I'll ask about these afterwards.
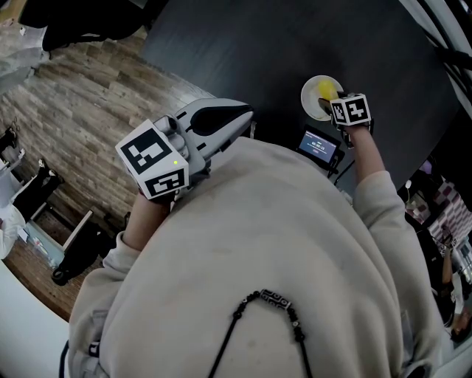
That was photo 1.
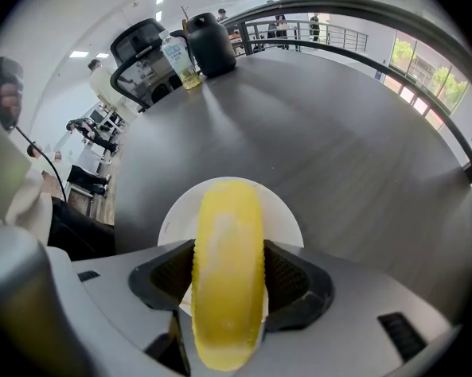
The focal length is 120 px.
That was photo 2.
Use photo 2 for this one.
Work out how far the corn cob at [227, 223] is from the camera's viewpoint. 7.9 cm
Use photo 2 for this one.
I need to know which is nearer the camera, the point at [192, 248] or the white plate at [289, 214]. the point at [192, 248]
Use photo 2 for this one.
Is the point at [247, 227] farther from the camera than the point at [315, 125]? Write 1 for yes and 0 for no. 0
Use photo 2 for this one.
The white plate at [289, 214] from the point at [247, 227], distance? 4.9 cm
